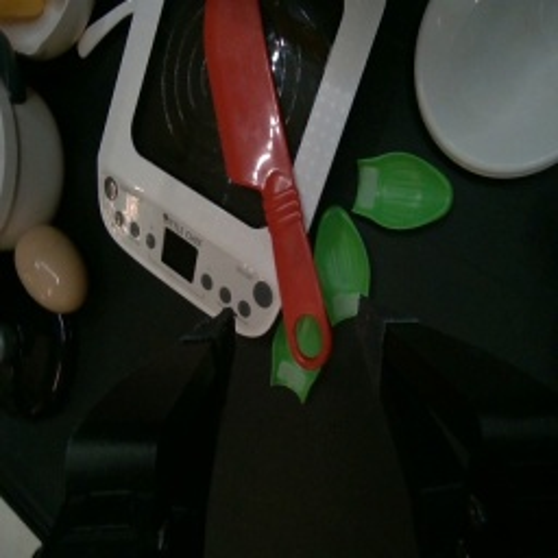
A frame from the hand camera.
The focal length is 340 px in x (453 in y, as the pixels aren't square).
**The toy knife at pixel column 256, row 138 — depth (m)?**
0.198 metres

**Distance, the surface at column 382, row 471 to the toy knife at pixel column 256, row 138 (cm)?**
18.1 centimetres

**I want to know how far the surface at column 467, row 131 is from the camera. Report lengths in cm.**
19.3 centimetres

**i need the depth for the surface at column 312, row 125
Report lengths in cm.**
19.5 centimetres

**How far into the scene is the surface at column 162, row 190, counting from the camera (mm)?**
224 millimetres

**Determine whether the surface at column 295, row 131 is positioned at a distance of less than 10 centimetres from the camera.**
Nope

